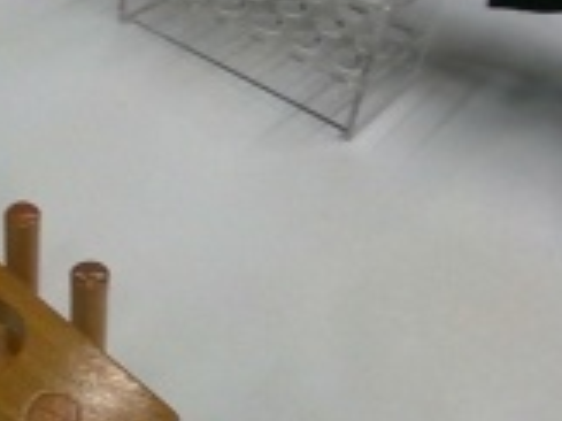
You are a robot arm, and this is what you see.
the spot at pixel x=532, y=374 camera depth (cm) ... 29.3
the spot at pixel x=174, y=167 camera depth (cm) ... 33.9
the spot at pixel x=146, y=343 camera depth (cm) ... 26.8
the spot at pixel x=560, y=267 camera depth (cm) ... 33.9
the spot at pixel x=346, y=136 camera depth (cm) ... 37.6
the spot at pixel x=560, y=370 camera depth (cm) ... 29.7
